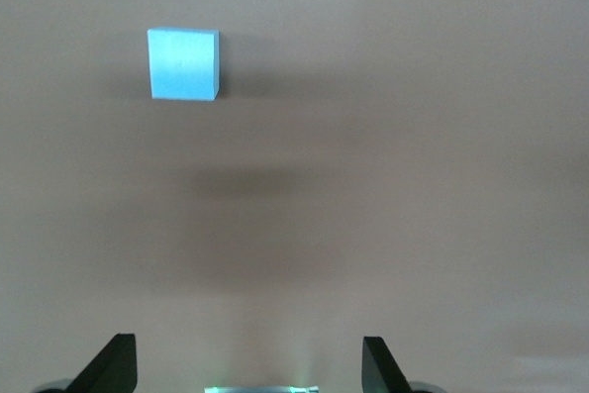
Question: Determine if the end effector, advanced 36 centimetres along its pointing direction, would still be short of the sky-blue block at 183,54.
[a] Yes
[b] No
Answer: b

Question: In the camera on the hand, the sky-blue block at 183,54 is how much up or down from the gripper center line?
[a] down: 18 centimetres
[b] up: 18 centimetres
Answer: b

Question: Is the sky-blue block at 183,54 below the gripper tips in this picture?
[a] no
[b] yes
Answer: a

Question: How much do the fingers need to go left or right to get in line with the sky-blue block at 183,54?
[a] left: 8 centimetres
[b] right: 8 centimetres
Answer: a

